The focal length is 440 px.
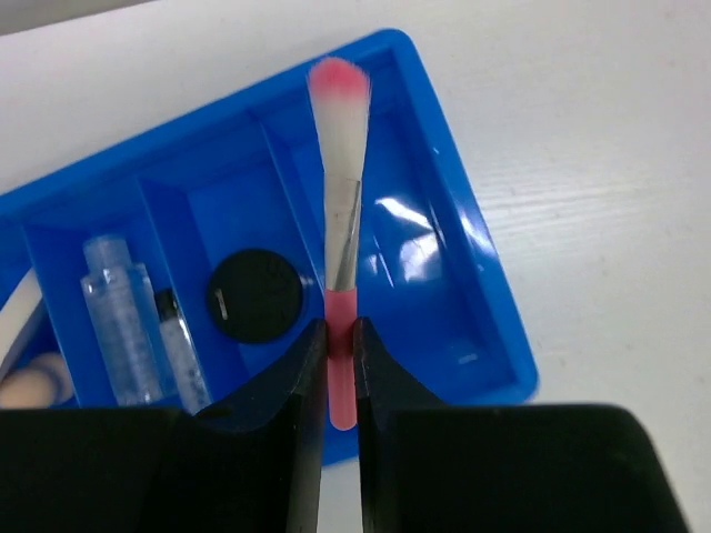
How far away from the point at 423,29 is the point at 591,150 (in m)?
0.14

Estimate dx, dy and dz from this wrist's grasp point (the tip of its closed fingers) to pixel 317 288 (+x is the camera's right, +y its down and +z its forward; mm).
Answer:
(-22, -7, 150)

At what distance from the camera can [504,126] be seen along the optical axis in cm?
29.3

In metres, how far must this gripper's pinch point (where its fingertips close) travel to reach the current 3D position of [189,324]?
0.14

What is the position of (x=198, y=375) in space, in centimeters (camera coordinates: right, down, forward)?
(-10.0, 6.7, 27.4)

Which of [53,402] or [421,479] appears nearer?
[421,479]

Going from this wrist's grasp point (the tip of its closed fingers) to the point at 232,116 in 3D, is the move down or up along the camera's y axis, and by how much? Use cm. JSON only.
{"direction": "up", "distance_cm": 10.0}

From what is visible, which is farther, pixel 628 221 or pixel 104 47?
pixel 104 47

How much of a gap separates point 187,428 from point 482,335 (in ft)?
0.85

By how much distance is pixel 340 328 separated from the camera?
0.502 feet

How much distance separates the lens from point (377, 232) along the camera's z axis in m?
0.30

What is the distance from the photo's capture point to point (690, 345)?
0.28m

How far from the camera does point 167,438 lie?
0.110ft

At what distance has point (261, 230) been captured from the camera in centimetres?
30.6

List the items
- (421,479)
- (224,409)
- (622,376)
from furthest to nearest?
1. (622,376)
2. (224,409)
3. (421,479)

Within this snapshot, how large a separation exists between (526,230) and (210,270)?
21.6cm

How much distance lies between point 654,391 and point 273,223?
0.27m

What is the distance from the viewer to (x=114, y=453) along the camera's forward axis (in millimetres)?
32

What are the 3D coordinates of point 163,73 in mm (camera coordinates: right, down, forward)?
(-143, -145, 321)

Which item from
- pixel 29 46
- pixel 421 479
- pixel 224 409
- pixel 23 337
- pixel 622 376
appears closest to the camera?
pixel 421 479

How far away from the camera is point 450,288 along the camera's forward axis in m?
0.29

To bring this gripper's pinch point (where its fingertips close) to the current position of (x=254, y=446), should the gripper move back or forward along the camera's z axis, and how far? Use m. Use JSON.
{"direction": "back", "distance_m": 0.102}

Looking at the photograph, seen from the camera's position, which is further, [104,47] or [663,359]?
[104,47]

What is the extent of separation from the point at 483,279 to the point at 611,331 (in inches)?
5.16

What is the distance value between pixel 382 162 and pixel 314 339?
0.20 m

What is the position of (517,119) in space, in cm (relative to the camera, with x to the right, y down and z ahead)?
(10.7, -10.1, 29.2)

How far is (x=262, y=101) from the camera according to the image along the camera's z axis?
0.23 meters
